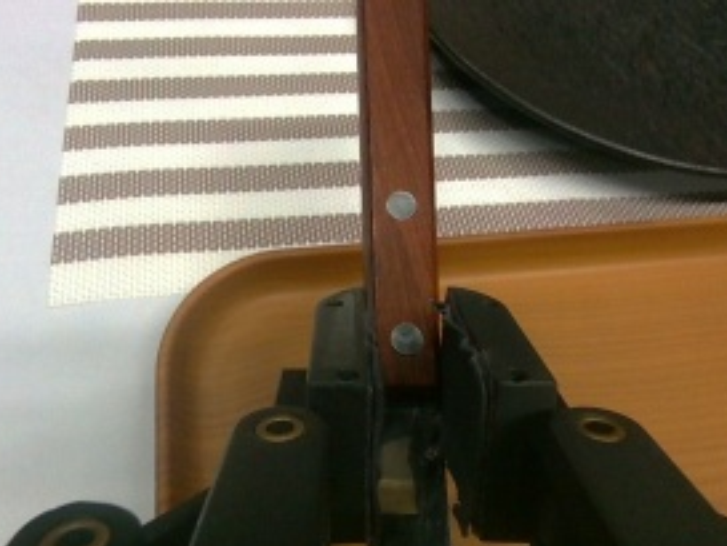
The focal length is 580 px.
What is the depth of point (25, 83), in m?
0.20
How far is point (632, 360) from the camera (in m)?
0.17
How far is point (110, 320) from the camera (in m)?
0.16
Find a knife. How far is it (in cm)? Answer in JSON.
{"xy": [398, 161], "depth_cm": 9.7}
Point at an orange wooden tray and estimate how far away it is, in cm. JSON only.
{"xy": [720, 347], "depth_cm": 17.0}
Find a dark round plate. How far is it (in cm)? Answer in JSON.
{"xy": [691, 67], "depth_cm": 22.5}
